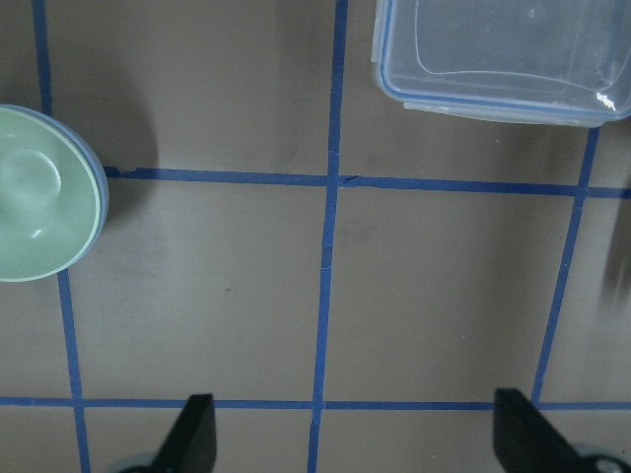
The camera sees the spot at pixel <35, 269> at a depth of 37.3cm.
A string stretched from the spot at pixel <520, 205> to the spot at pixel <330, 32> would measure 23.5cm.
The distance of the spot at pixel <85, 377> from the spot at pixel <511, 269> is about 43.9cm.
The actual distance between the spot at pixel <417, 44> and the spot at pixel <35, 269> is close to 35.3cm.
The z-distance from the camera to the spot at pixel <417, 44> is 34.9cm.
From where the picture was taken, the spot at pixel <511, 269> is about 45.1cm away.
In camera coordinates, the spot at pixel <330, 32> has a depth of 38.1cm.
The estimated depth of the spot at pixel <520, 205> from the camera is 43.3cm.
